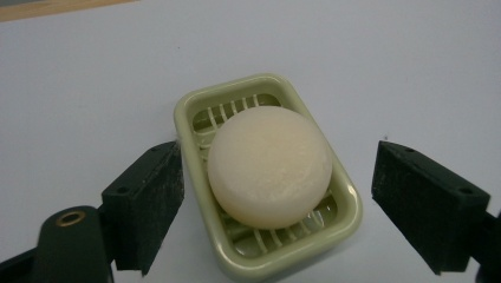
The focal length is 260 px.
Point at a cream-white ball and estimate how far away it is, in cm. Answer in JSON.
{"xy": [251, 185], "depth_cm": 12.7}
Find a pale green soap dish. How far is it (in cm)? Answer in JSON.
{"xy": [203, 103], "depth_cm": 17.7}
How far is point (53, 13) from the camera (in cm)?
26.1
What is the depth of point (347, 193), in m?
0.142
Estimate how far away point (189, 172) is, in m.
0.147
